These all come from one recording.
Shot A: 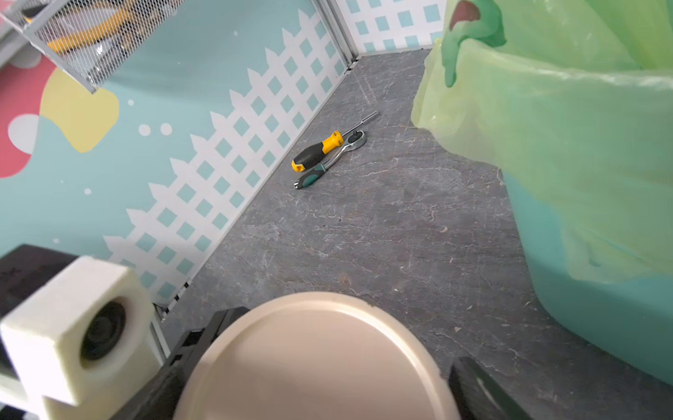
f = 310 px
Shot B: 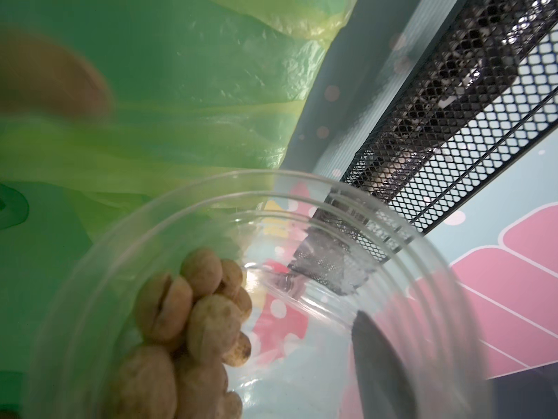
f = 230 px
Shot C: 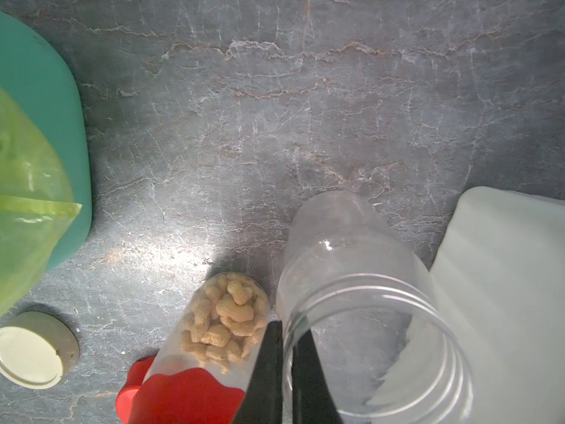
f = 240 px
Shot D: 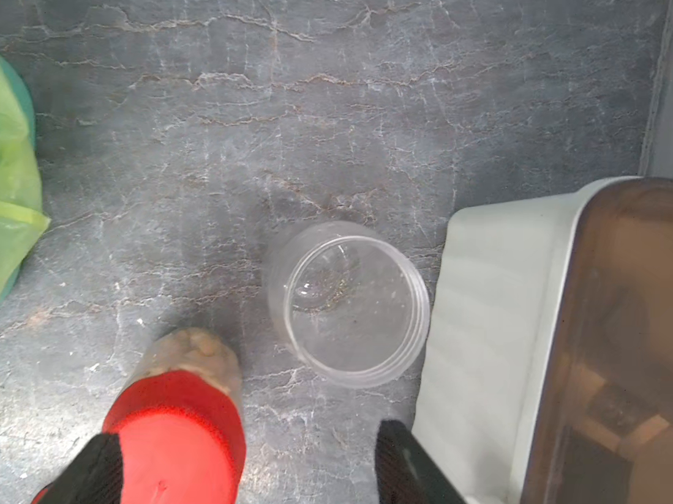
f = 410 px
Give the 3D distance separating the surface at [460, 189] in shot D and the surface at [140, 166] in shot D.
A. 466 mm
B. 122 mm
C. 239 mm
C
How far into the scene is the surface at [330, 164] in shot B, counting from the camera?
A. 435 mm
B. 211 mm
A
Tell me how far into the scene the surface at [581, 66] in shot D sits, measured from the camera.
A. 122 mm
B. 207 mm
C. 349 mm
C
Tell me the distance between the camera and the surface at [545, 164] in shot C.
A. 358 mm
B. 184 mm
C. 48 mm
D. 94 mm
B
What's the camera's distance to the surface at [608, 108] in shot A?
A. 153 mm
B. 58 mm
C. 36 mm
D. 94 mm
D
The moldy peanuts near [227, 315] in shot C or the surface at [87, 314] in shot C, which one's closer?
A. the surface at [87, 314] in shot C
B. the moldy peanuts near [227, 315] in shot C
B
